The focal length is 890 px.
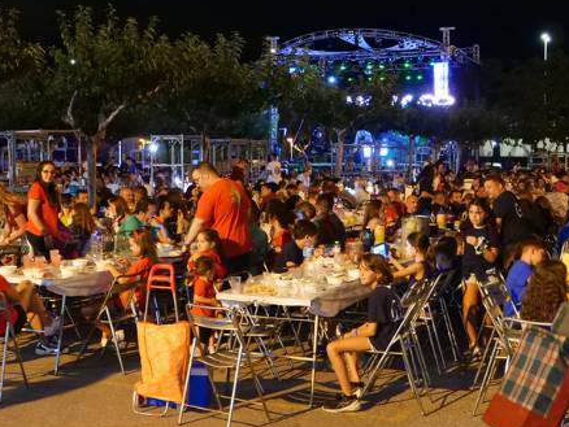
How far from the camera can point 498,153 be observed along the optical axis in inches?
2205

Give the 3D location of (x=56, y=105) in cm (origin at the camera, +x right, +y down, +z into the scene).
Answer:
(-532, -254, 2135)

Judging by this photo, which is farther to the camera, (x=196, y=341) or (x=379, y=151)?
(x=379, y=151)

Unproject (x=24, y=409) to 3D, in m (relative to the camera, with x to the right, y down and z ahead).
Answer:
(-1.84, 1.39, 6.62)

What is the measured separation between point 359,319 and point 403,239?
7.58ft

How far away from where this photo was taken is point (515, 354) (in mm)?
5142

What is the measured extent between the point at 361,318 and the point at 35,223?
3543 mm

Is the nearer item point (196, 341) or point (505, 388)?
point (505, 388)

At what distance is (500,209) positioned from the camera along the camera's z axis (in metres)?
8.64

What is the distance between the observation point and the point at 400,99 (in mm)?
42819

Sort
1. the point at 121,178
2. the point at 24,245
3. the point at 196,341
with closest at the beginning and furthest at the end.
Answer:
the point at 196,341 < the point at 24,245 < the point at 121,178

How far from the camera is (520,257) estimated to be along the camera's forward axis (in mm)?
7146

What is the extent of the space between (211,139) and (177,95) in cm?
495

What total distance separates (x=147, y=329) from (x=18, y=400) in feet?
4.65

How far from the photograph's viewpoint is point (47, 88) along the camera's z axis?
67.6ft

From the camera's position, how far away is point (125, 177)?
23.2 metres

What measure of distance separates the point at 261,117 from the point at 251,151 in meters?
10.3

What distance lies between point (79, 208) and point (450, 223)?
198 inches

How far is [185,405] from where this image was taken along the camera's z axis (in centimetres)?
626

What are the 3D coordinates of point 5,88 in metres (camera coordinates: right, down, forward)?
(-11.45, -5.17, 37.74)

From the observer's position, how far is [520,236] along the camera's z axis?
8391 mm

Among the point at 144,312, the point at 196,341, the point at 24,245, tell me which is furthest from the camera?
the point at 24,245
